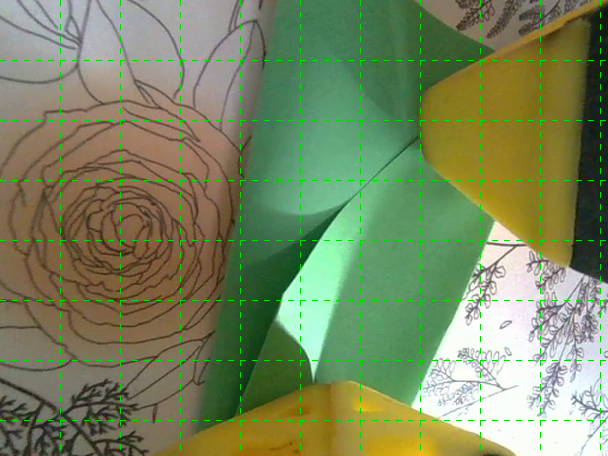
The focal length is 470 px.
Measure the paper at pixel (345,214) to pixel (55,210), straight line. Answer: 0.049m
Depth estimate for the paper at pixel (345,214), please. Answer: 0.089m
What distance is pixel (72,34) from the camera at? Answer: 0.068m
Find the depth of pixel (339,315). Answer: 0.091m
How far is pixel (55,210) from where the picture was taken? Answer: 0.069m
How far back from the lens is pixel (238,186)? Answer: 0.082m
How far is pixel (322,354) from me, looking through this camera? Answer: 0.090m
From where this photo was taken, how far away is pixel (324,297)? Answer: 0.088m
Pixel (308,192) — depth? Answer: 0.085m
